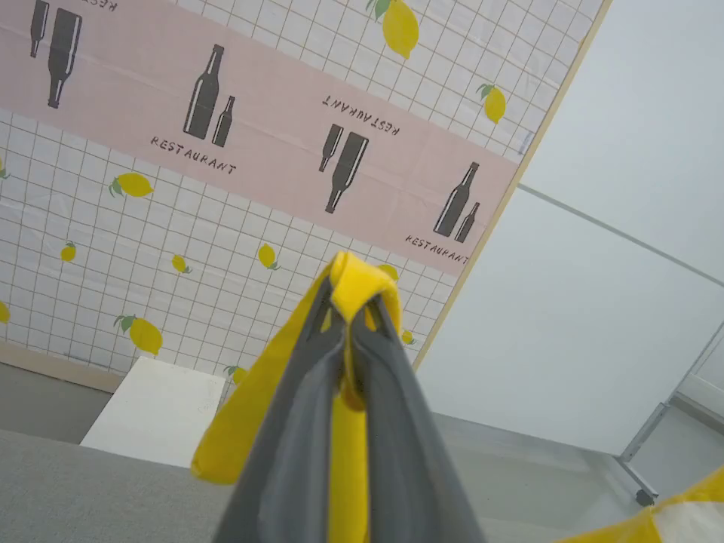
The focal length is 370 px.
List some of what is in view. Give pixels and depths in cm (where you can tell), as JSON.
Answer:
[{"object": "yellow garment", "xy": [354, 280]}, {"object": "white partition", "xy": [608, 264], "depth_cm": 121.9}]

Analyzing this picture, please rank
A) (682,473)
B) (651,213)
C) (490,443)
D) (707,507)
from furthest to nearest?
(682,473)
(490,443)
(651,213)
(707,507)

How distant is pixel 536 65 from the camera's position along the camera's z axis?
0.776 m

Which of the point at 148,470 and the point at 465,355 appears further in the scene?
the point at 465,355

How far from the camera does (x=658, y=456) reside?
1890mm

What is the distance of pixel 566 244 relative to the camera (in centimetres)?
116.2

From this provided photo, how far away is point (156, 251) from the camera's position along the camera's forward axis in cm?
77.6

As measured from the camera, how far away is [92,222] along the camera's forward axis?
0.729 meters

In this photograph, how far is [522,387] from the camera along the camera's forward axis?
4.447 feet

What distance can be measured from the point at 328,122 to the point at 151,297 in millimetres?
561

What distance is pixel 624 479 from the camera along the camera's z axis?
1.639 m

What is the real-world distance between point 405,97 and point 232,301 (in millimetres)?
592

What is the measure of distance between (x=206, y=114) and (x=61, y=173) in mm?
321

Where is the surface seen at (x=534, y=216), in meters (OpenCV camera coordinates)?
(0.502, -0.164, 1.104)

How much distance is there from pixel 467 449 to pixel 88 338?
1292 mm

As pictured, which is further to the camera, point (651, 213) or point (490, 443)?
point (490, 443)

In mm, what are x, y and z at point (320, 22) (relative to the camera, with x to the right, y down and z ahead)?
(-79, -474, 670)

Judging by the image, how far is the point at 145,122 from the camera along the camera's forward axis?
2.219 ft
